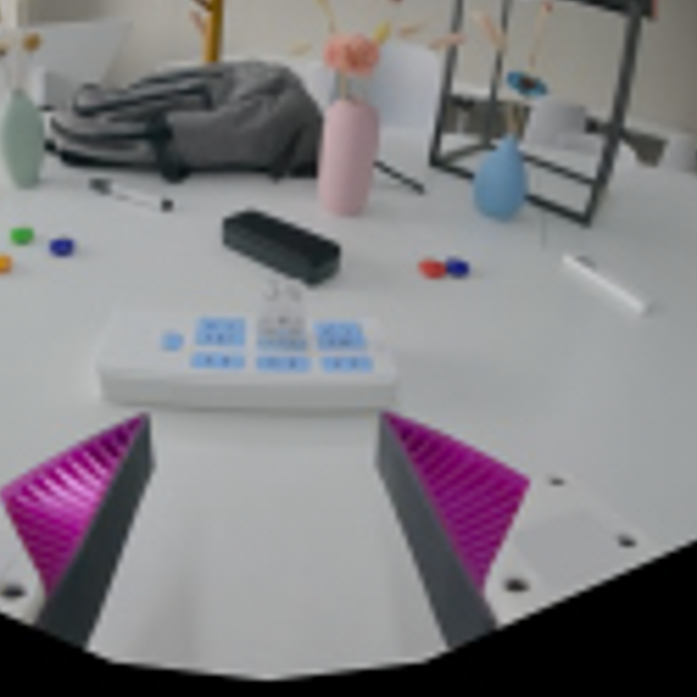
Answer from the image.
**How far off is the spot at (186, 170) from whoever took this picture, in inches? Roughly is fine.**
27 in

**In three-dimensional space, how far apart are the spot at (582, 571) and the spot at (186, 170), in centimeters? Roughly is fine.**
76 cm

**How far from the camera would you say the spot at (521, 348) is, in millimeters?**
456 mm

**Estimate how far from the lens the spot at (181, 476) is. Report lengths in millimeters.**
284 mm

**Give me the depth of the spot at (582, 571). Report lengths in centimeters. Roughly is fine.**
8 cm

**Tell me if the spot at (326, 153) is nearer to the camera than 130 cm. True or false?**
true

